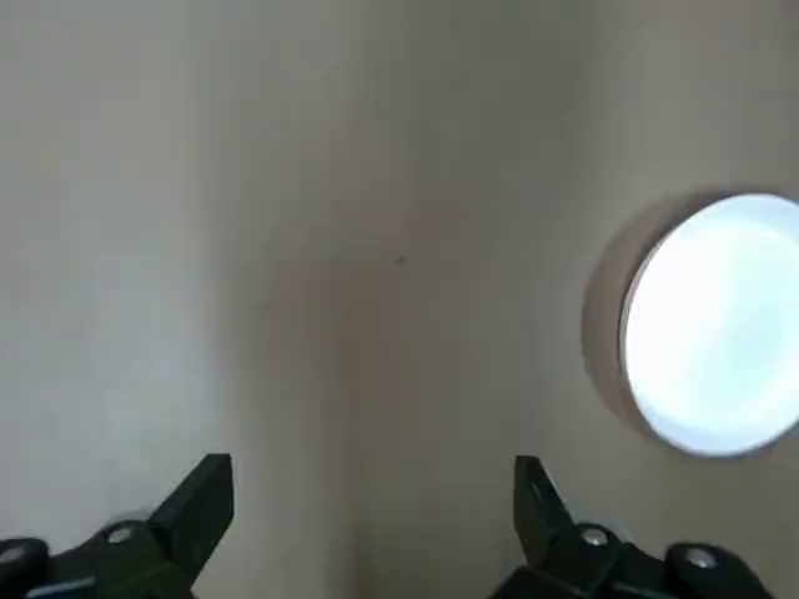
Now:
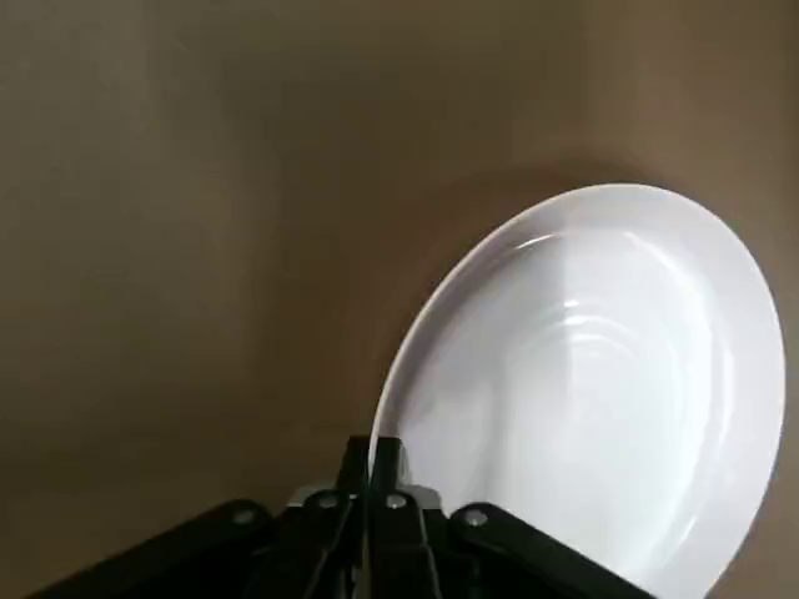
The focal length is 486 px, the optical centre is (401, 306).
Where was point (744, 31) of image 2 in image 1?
out of view
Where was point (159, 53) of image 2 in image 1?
[605, 166]
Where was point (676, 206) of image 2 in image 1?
out of view
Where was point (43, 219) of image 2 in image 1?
[556, 230]
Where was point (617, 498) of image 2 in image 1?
[765, 397]
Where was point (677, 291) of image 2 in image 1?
out of view
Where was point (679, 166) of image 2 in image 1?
out of view
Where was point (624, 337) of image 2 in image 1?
[782, 311]
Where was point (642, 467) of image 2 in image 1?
[781, 384]
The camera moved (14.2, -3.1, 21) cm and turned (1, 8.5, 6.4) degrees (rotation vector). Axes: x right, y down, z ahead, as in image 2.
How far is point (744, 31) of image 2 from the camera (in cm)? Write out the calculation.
In image 1: out of view, so can't triangulate
Depth by eye ≈ 20.4 cm
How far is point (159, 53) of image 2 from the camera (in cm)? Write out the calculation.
In image 1: (605, 166)
Lens distortion: small
Without the rotation = (605, 166) rotated by (-1, -8.5, -6.4) degrees = (509, 165)
Disparity in x = 509 − 159 = 350 px
Pixels from centre = 509 − 401 = 108 px
Depth = (focal length × move right − pixels from centre × move ahead) / disparity = (486 × 14.2 − 108 × 21) / 350 = (6901.2 − 2268) / 350 = 4633.2 / 350 = 13.2 cm
